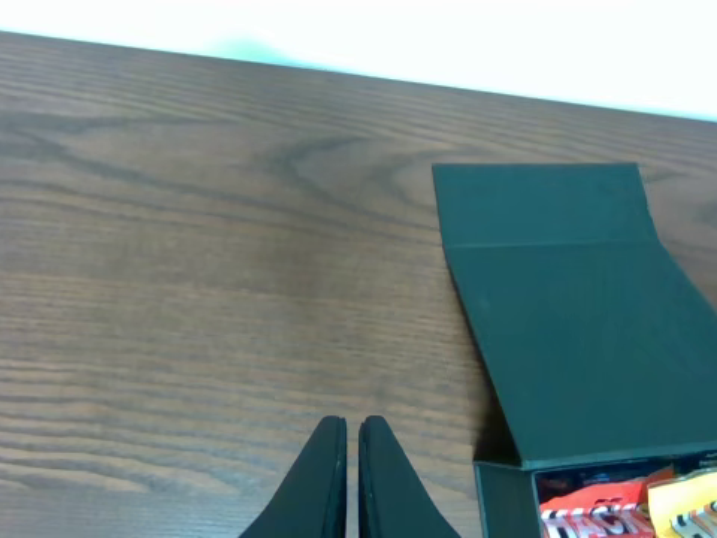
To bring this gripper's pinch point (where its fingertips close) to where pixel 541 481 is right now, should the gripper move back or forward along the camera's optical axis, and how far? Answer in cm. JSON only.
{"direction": "forward", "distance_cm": 19.3}

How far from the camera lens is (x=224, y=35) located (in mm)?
430

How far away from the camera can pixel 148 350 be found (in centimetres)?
34.4

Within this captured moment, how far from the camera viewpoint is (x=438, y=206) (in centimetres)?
41.2

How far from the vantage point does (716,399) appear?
0.321 m

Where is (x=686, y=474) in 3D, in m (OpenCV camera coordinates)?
(0.209, 0.131, 0.310)

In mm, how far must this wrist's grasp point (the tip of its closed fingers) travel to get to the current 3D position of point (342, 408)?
266

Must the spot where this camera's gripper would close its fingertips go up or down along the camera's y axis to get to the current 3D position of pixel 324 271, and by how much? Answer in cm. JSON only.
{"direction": "up", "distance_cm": 3.2}

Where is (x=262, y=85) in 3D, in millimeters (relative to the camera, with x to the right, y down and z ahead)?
(-85, -161, 425)

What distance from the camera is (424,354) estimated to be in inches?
14.71

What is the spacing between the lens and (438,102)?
447 millimetres

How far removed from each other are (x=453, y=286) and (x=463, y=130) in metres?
0.148

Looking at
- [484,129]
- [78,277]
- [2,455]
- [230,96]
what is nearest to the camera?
[2,455]

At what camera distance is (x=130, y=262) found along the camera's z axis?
36.1 cm

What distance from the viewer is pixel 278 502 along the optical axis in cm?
6.1

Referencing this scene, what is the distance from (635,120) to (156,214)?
452 mm

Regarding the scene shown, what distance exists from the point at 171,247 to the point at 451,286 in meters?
0.223

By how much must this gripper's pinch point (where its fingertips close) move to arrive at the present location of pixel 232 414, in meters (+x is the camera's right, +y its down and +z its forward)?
(-0.086, 0.069, 0.245)

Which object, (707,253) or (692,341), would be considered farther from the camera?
(707,253)

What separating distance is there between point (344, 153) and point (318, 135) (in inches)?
1.07

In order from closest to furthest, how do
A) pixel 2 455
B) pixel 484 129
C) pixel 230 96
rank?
pixel 2 455
pixel 230 96
pixel 484 129

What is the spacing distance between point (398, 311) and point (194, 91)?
0.255m

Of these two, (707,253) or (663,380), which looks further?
(707,253)

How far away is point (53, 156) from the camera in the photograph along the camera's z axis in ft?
1.237

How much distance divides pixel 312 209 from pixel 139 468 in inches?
8.88

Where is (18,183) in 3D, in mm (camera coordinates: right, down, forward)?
(-262, -66, 366)
